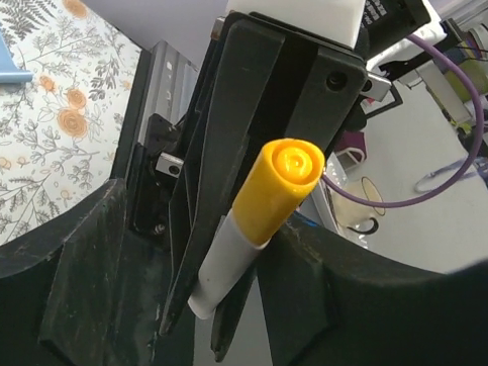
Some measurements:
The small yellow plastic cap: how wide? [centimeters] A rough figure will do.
1
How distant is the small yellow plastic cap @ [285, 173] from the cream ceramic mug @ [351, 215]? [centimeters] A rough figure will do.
83
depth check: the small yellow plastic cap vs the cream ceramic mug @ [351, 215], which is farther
cream ceramic mug
